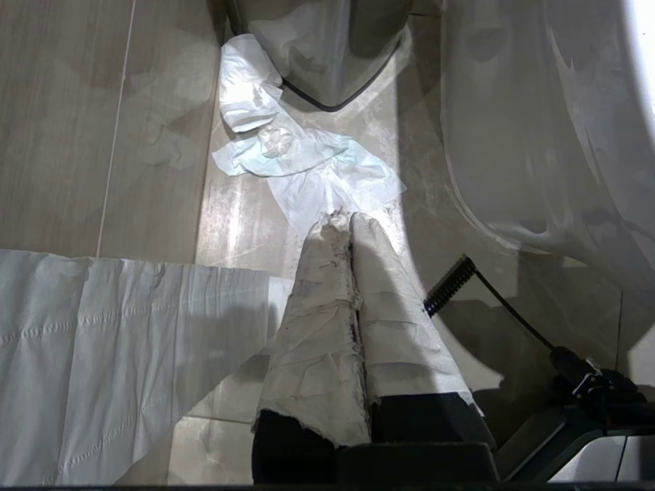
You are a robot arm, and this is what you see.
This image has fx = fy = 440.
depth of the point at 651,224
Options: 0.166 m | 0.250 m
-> 0.250 m
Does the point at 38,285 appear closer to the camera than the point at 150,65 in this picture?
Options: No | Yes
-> Yes
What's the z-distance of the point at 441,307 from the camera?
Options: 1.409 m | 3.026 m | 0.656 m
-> 0.656 m
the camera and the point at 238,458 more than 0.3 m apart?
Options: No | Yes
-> Yes
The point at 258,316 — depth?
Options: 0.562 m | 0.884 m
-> 0.562 m
